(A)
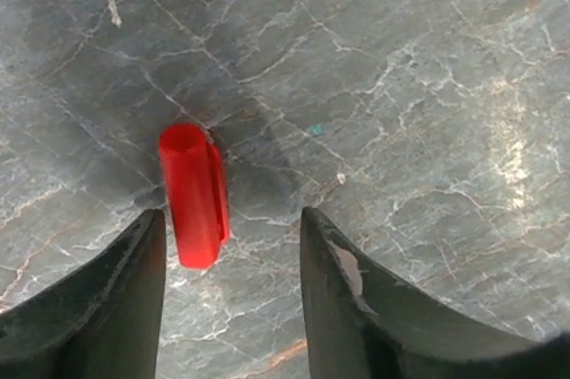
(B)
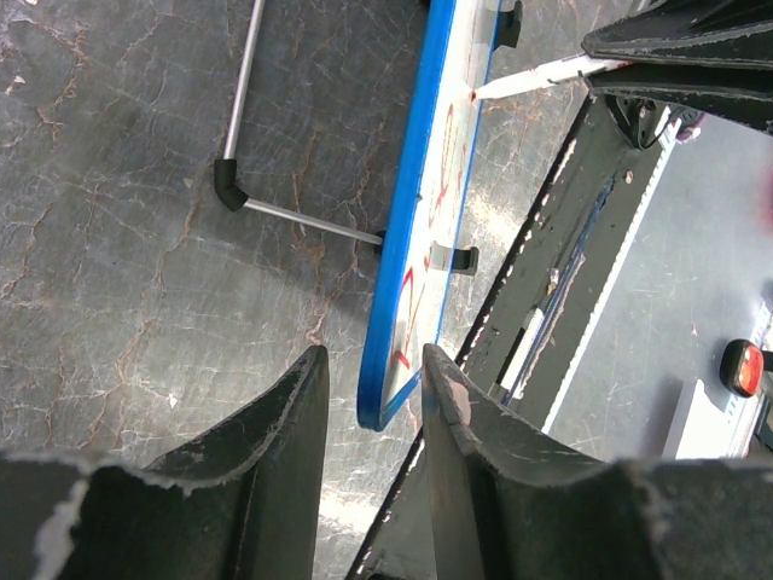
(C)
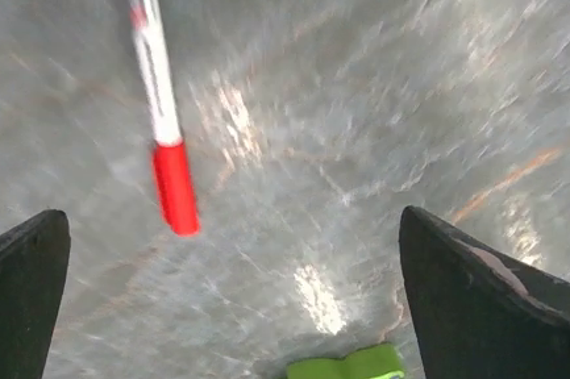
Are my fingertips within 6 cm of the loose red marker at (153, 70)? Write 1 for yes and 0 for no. 0
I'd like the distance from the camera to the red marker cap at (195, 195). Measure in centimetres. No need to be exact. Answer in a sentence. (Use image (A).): The camera is 14 cm from the red marker cap at (195, 195).
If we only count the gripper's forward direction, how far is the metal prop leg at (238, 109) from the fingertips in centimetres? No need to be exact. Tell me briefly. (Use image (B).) About 15 cm.
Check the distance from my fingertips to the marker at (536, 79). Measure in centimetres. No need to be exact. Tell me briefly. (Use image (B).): 15 cm.
